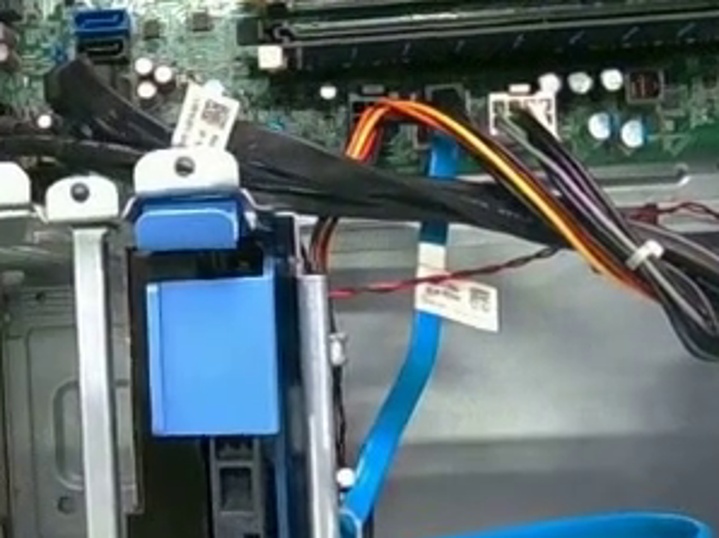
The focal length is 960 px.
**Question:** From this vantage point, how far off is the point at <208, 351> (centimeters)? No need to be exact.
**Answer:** 16cm.

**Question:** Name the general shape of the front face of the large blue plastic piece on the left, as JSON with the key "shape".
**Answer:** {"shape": "rectangle"}

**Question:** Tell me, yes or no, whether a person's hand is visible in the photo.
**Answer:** No, no hand is visible.

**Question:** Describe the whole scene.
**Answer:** This is a close view inside what looks like a computer case, with a green circuit board along the top and a grey metal panel below it. Bundles of black and multicoloured wires cross the middle, and a flat blue cable hangs down from the board. On the left are metal brackets and blue plastic parts.

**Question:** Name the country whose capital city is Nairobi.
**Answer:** Kenya

